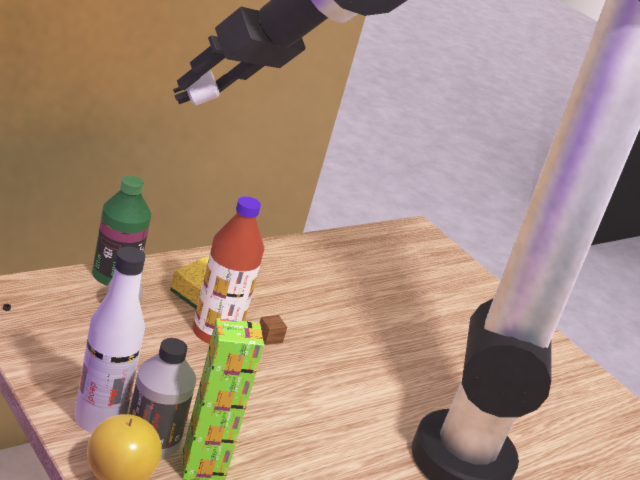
The vector from the block at (272,329) to the bottle at (121,227) has a length of 25 cm.
Comparing the bottle at (121,227) with the spot at pixel (617,250), the object at greater depth is the spot at pixel (617,250).
The vector from the spot at pixel (422,13) to the spot at pixel (264,13) has a length of 438 cm.
Out of the spot at pixel (161,217) and the block at (272,329), closest to the camera is the block at (272,329).
The spot at pixel (264,13) sits 103 cm from the camera.
From the spot at pixel (171,452) to the spot at pixel (617,250) it is 261 cm.
